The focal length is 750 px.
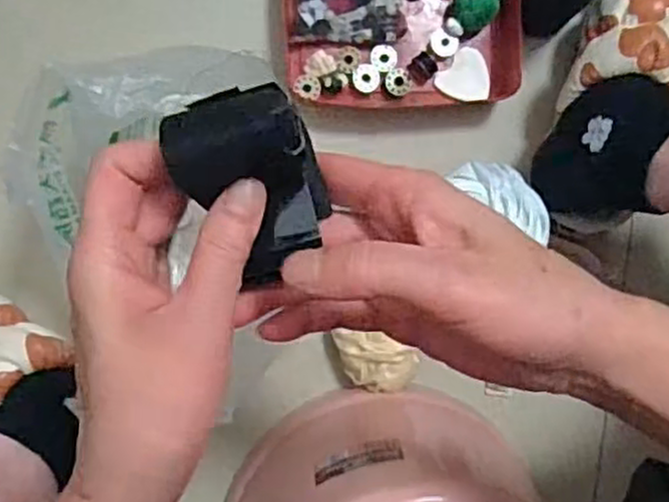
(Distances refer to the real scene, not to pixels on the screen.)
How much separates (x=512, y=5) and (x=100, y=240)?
1.375 ft

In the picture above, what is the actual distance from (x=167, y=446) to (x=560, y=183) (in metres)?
0.406

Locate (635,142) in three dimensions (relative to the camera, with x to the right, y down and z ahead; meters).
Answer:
(0.214, -0.077, 0.533)

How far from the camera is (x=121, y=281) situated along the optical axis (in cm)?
25.4

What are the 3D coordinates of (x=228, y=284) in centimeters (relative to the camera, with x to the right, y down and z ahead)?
(-3.6, 1.1, 25.7)

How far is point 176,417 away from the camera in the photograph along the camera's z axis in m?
0.246

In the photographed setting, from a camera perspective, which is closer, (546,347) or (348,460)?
(546,347)

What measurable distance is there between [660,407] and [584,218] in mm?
333

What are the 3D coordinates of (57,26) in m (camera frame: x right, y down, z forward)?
(-0.213, -0.173, 0.576)

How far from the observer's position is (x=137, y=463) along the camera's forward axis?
242 mm

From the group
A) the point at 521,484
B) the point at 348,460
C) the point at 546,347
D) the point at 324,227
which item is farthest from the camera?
the point at 521,484

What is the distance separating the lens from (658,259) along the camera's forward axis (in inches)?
24.53

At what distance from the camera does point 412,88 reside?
57.8cm

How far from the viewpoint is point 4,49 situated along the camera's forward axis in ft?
1.845

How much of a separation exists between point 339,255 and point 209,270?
0.048 m

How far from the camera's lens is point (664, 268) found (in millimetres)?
624

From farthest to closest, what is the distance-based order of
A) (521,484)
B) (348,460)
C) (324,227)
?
(521,484) → (348,460) → (324,227)

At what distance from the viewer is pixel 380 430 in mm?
558

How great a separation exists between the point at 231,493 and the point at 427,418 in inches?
6.30

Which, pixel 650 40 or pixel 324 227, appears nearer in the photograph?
pixel 324 227

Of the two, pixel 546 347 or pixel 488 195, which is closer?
pixel 546 347

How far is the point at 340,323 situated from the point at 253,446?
1.052 feet

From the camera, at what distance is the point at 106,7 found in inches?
23.15
